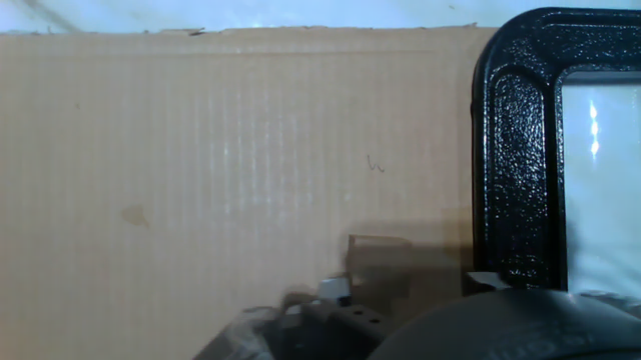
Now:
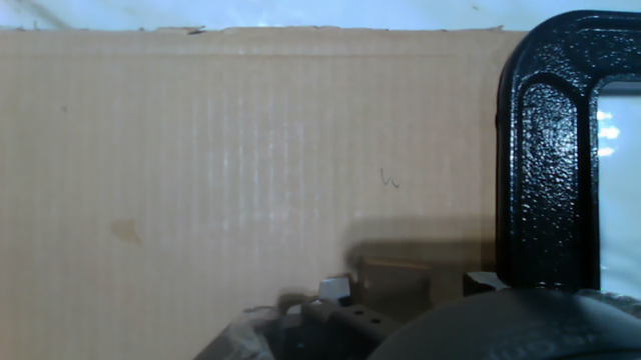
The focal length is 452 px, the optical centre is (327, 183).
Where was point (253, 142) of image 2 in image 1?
[251, 133]
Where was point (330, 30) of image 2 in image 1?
[318, 30]
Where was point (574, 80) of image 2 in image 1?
[540, 71]
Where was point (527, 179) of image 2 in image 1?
[499, 162]
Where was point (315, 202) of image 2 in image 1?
[309, 187]
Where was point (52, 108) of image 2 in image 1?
[65, 105]
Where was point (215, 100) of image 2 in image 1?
[215, 95]
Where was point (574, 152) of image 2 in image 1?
[541, 136]
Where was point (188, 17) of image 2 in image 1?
[189, 20]
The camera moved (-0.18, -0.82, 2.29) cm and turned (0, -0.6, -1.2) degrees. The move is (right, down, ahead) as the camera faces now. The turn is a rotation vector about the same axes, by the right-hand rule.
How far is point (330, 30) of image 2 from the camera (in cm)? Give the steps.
In image 1: (318, 30)
Lens distortion: small
With the camera's turn undone = (318, 30) rotated by (0, 0.6, 1.2) degrees = (326, 30)
Parallax in x = 326 − 330 = -4 px, too small to triangulate
Depth by eye ≈ 24.2 cm
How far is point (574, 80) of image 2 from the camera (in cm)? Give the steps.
In image 1: (540, 71)
Lens distortion: small
With the camera's turn undone = (540, 71) rotated by (0, 0.6, 1.2) degrees = (548, 75)
Parallax in x = 548 − 574 = -26 px
Pixels from centre = 548 − 327 = 221 px
Depth = (focal length × move right − pixels from centre × move ahead) ÷ parallax = (452 × (-0.18) − 221 × 2.29) ÷ (-26) = (-81.36 − 506.09) ÷ (-26) = -587.45 ÷ (-26) = 22.6 cm
